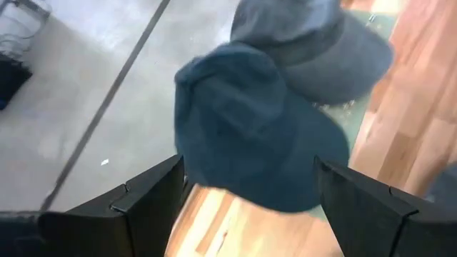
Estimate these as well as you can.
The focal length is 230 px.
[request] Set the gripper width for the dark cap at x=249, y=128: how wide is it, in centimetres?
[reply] Around 23 cm, I'd say.
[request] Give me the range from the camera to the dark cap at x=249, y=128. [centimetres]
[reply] Estimated at 25 cm.
